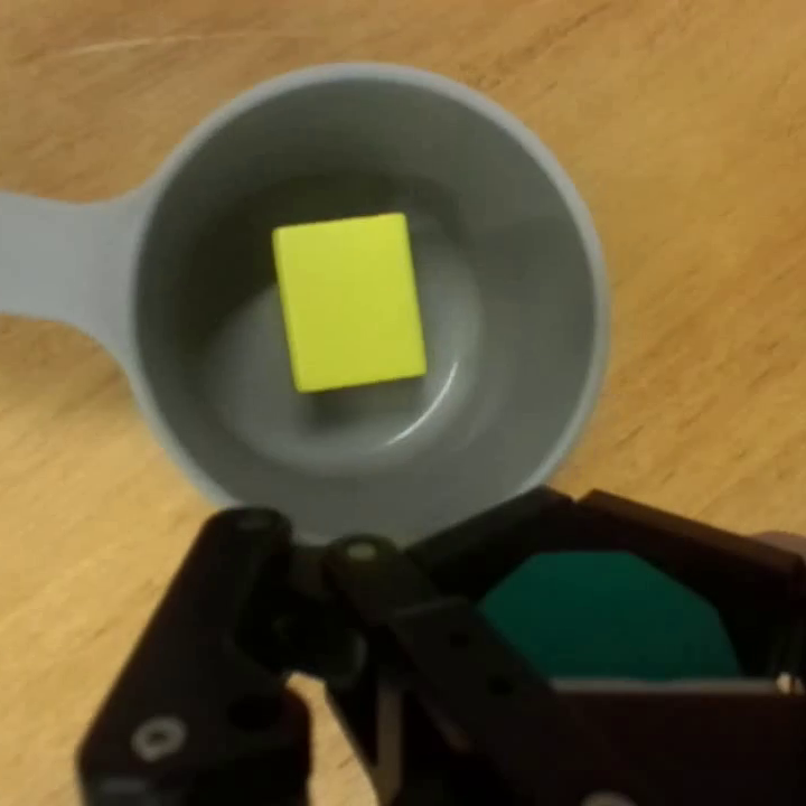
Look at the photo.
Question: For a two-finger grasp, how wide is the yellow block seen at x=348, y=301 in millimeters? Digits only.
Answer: 27

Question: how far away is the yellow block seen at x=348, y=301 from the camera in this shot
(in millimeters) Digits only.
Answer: 164

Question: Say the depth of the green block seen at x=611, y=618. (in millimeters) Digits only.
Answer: 106

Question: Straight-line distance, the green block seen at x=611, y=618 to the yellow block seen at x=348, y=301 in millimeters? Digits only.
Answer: 84

